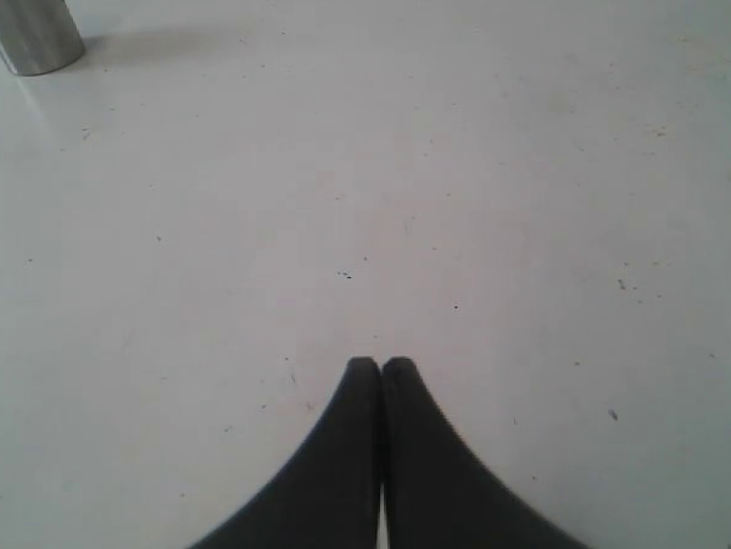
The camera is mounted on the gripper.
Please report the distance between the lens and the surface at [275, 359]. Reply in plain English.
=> From the viewpoint of this photo, the surface at [275, 359] is 28.2 centimetres away.
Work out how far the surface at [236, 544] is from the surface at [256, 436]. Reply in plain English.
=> The 3D distance between the surface at [236, 544] and the surface at [256, 436] comes to 19.7 centimetres.
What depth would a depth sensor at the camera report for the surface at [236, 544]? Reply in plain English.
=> The surface at [236, 544] lies at roughly 6.3 centimetres from the camera.
